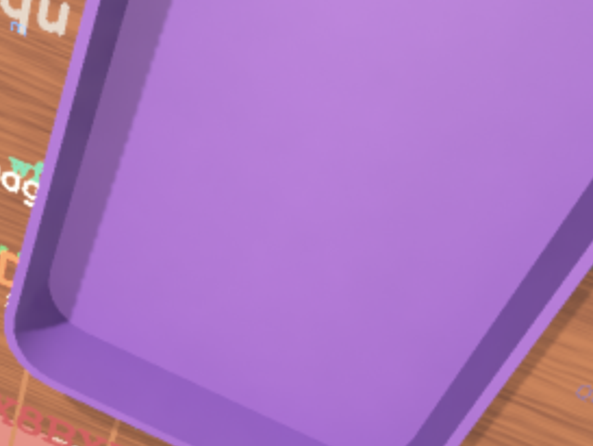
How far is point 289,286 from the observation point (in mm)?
277

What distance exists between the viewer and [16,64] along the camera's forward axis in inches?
10.23

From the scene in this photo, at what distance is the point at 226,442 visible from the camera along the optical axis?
290 millimetres

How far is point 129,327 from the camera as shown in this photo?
0.298 meters

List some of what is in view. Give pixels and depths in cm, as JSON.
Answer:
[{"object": "tray", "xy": [387, 66], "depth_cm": 23.6}]

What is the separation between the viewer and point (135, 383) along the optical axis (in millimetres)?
294
